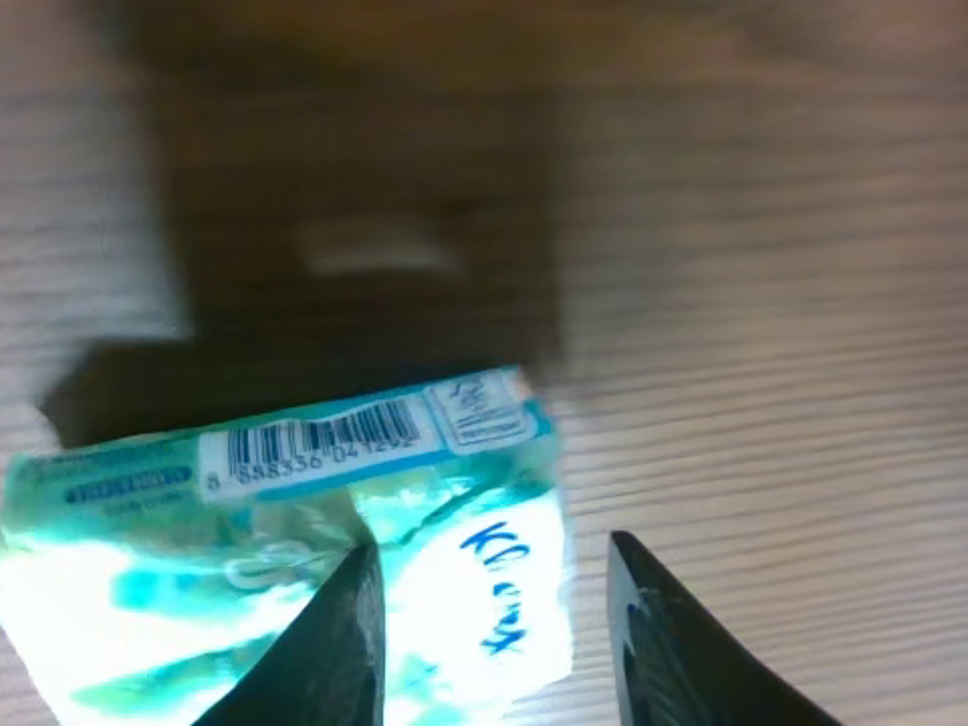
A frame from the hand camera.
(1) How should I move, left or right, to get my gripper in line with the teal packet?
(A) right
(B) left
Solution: (B)
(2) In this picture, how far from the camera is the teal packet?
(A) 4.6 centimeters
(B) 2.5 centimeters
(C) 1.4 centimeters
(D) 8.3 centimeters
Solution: (D)
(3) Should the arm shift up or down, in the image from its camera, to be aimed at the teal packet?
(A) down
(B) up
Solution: (B)
